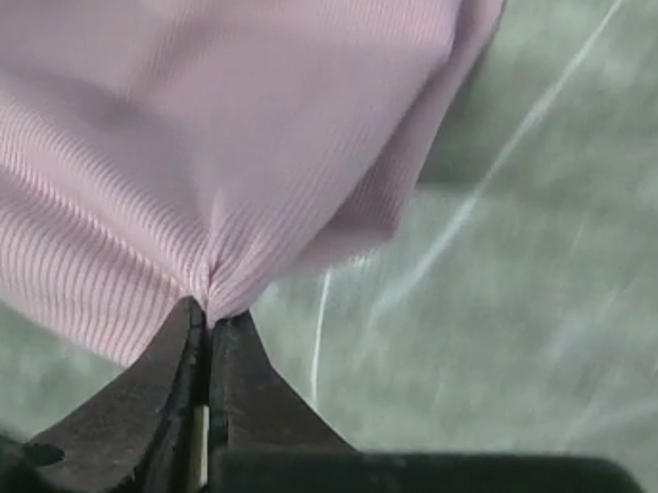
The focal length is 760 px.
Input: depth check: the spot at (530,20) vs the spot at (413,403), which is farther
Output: The spot at (413,403) is further.
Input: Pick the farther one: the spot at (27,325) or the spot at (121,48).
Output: The spot at (27,325) is farther.
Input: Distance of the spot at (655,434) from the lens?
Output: 26.1 centimetres, roughly.
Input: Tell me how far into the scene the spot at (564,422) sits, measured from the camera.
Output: 26.8 centimetres.
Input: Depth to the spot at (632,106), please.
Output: I'd estimate 24.1 centimetres.
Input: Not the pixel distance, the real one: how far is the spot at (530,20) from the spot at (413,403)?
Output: The distance is about 13.7 centimetres.
